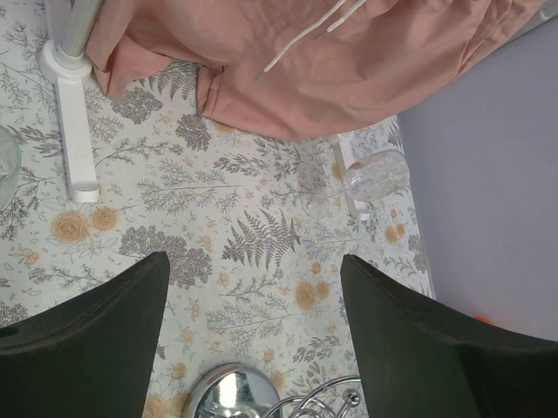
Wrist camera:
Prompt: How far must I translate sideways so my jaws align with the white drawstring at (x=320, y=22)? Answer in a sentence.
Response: The side-to-side move that centers the gripper on the white drawstring at (x=320, y=22) is 67 millimeters to the right.

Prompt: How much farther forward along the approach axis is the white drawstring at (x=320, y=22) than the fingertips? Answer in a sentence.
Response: Moving straight along its axis, the tool tip reaches the level of the white drawstring at (x=320, y=22) after 345 millimeters.

